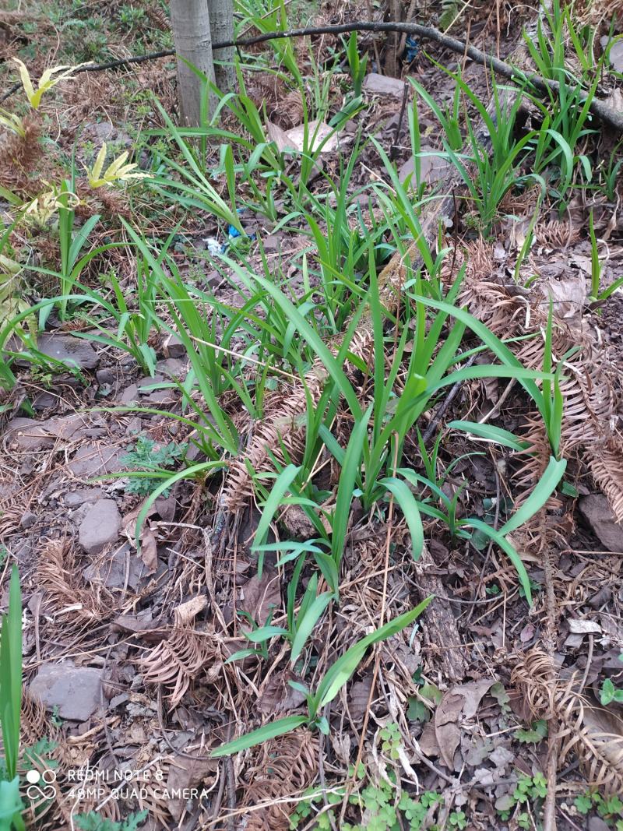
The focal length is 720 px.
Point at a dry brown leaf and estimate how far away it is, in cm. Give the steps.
Pixel: (455, 713)
Edge pixels: (439, 754), (474, 681)
Apparent span = √((474 − 439)² + (754 − 681)²) = 81 px
True span ≈ 9.9 cm
Depth = focal length × true span / apparent span = 720 × 9.9 / 81 = 88.0 cm
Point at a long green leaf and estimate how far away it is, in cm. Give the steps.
Pixel: (358, 654)
Edge pixels: (310, 714), (431, 596)
Apparent span = √((431 − 310)² + (714 − 596)²) = 169 px
True span ≈ 19.2 cm
Depth = focal length × true span / apparent span = 720 × 19.2 / 169 = 81.8 cm
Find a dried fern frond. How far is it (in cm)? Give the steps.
Pixel: (71, 586)
Edge pixels: (41, 549), (99, 622)
Apparent span = √((99 − 41)² + (622 − 549)²) = 93 px
True span ≈ 13.1 cm
Depth = focal length × true span / apparent span = 720 × 13.1 / 93 = 101.4 cm
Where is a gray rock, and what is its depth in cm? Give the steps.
Pixel: (68, 690)
Edge pixels: (34, 678), (100, 701)
Apparent span = √((100 − 34)² + (701 − 678)²) = 70 px
True span ≈ 9.0 cm
Depth = focal length × true span / apparent span = 720 × 9.0 / 70 = 92.6 cm
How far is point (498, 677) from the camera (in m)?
0.897
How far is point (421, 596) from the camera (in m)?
0.951
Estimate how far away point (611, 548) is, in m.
0.958
